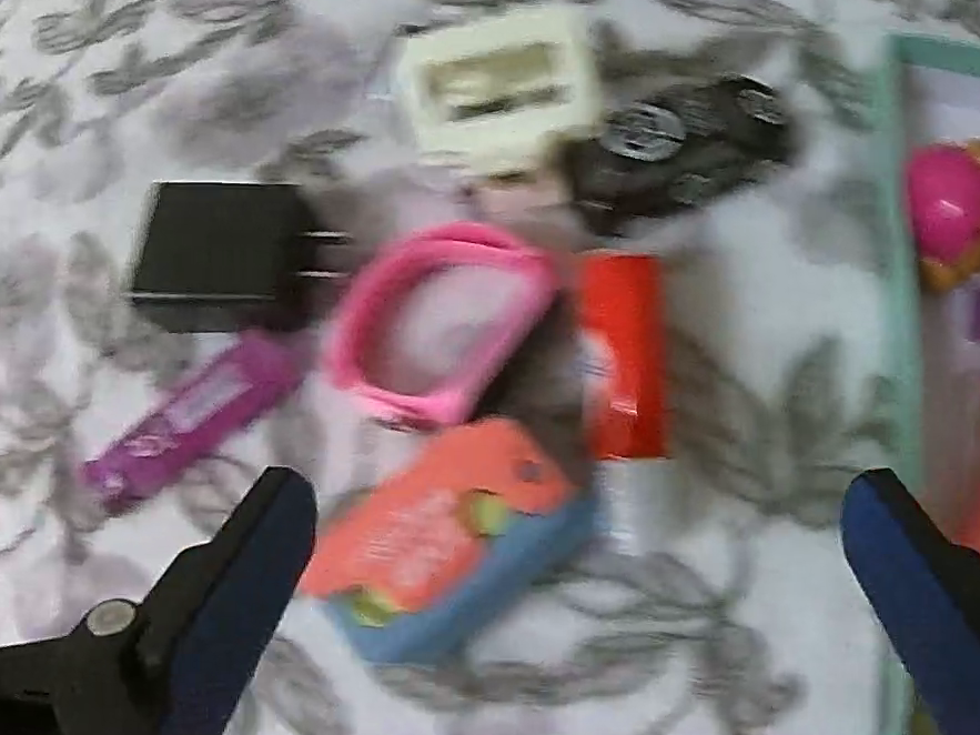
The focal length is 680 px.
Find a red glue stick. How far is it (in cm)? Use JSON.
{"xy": [628, 369], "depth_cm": 16.3}
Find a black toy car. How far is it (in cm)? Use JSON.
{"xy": [684, 152], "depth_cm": 18.2}
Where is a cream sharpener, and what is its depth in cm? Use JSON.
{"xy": [495, 91], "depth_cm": 17.6}
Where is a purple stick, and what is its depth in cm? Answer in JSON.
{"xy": [190, 424], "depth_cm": 17.4}
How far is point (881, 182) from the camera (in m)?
0.19
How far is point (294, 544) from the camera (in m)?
0.10
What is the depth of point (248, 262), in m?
0.17
